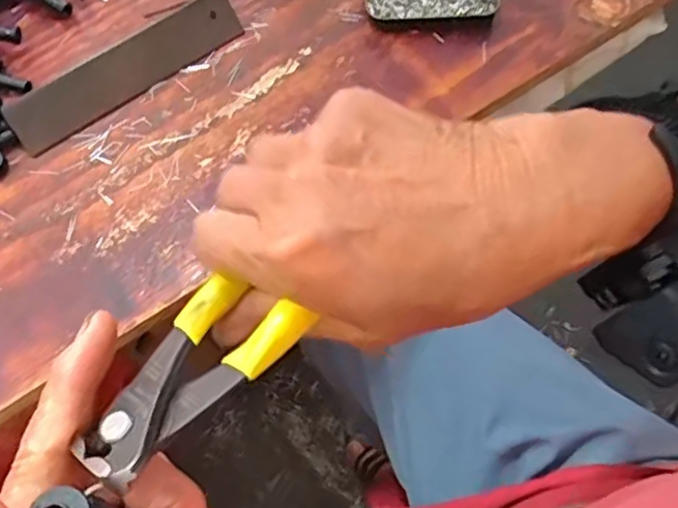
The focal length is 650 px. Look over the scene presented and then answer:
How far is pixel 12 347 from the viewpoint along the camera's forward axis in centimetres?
36.7

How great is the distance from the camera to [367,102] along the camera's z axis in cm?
22.0

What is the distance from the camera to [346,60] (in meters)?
0.465

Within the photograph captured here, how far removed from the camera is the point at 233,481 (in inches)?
38.79

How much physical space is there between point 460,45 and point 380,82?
0.212 feet

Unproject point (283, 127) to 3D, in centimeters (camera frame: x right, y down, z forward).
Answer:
(-3.8, -8.4, 43.6)

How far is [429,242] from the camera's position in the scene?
0.660 feet

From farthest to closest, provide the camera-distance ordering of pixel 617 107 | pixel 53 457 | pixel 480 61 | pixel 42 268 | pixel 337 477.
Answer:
pixel 337 477 → pixel 480 61 → pixel 42 268 → pixel 617 107 → pixel 53 457

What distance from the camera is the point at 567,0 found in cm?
48.9

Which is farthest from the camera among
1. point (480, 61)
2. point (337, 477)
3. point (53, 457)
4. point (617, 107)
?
point (337, 477)

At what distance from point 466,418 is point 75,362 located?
33.4 centimetres

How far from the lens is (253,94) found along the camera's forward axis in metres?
0.449

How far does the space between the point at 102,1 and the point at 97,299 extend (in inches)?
9.84

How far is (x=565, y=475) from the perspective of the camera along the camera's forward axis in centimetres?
45.3

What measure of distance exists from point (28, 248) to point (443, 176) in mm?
290

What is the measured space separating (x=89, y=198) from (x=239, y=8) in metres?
0.184

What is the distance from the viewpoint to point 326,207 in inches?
7.79

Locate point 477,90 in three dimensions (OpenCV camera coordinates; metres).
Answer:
(0.094, -0.112, 0.454)

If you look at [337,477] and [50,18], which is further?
[337,477]

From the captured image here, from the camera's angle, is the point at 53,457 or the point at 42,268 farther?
the point at 42,268

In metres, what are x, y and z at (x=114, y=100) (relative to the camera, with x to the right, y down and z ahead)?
(-0.157, -0.107, 0.447)

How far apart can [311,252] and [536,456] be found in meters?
0.337

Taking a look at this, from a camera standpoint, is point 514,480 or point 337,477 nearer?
point 514,480
